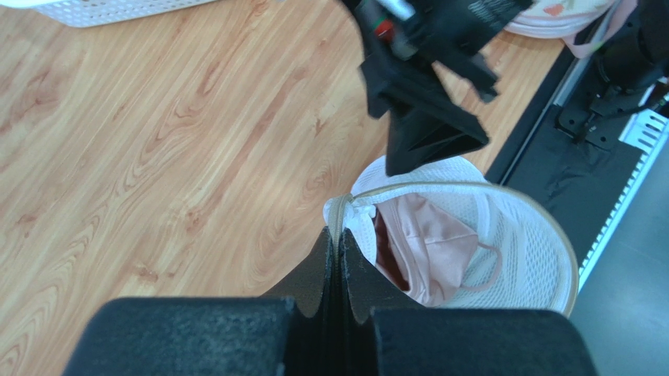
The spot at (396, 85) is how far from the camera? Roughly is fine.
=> Approx. 16 centimetres.
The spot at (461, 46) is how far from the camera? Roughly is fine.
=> Approx. 18 centimetres.
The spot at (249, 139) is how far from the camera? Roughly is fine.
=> Approx. 43 centimetres.
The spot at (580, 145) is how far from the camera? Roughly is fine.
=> Approx. 40 centimetres.
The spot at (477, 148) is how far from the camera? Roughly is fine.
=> Approx. 23 centimetres.
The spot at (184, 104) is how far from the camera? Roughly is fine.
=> Approx. 44 centimetres.
